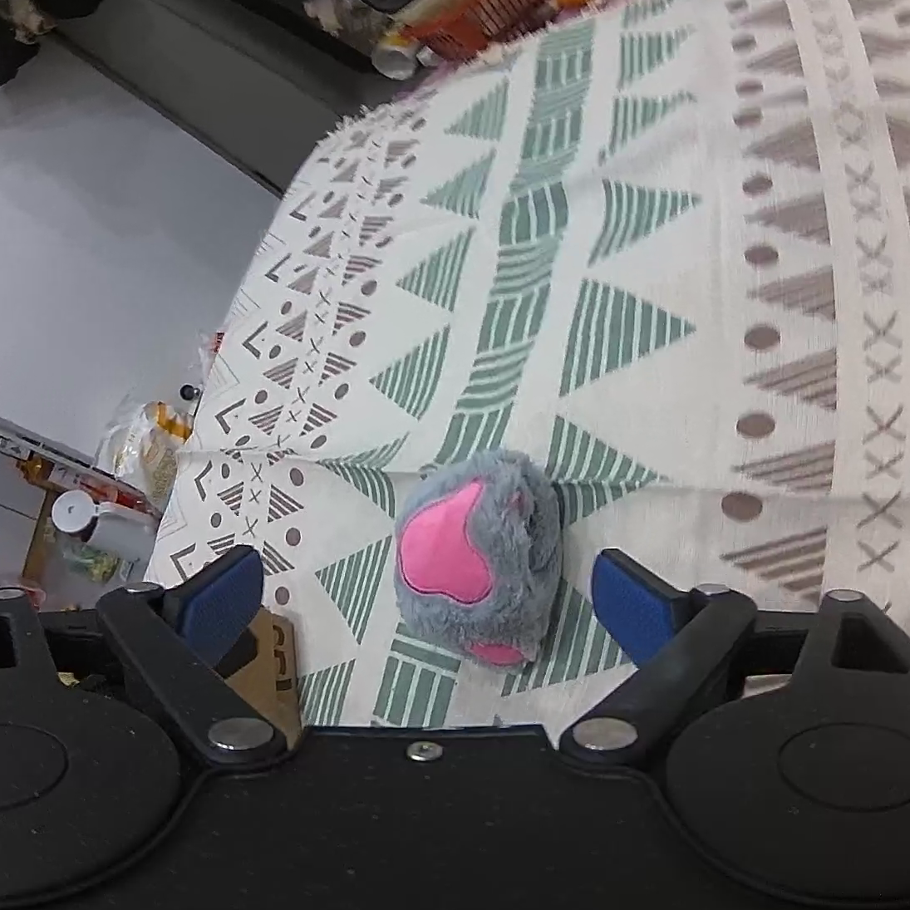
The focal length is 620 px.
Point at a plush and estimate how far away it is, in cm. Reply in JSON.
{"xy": [478, 560], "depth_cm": 24.7}
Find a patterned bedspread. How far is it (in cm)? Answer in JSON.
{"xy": [708, 248], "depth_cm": 29.6}
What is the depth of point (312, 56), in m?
0.72
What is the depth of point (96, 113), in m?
1.32
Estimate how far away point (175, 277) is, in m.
1.52
